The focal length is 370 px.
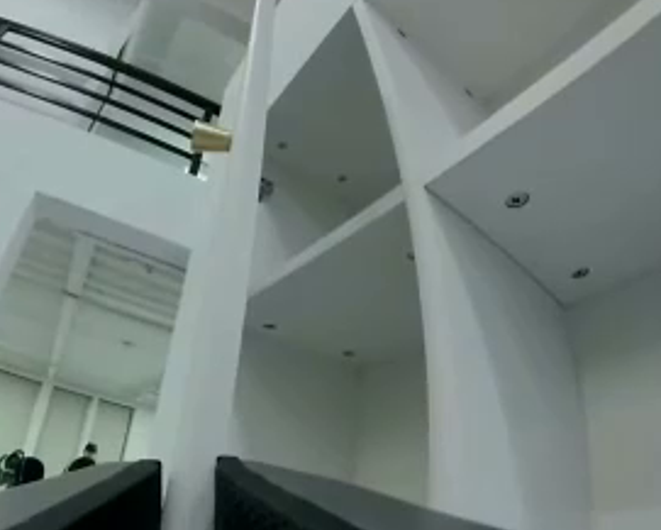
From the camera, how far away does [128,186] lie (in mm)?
1572

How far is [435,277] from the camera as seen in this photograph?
204 millimetres

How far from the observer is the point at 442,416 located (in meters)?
0.165

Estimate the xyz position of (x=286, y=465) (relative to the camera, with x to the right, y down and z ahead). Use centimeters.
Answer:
(-3.9, 23.5, 41.0)

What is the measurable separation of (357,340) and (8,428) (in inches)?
254.57

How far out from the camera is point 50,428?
4.641 meters

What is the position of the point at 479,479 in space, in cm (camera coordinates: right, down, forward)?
(7.4, 9.5, 16.3)

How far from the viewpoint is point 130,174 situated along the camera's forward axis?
1607 millimetres

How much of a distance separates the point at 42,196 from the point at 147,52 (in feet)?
9.393

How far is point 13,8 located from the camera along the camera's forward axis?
202.2cm

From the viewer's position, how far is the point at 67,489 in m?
0.065

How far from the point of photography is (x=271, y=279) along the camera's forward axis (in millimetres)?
351

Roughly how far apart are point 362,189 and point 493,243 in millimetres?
439

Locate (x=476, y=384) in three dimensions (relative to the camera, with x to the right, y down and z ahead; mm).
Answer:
(75, 57, 189)

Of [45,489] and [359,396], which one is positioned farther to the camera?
[359,396]

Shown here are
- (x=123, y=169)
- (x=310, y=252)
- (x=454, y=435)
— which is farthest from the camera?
(x=123, y=169)

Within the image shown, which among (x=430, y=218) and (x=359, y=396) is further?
(x=359, y=396)

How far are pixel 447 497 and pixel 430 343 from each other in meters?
0.069

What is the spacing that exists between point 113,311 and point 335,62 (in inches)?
116.20

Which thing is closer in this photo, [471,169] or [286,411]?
[471,169]

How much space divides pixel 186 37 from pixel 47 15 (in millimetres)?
1425

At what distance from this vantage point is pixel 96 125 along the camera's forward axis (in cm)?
192.8

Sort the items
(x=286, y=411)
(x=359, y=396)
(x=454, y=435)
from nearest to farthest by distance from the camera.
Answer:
(x=454, y=435)
(x=286, y=411)
(x=359, y=396)
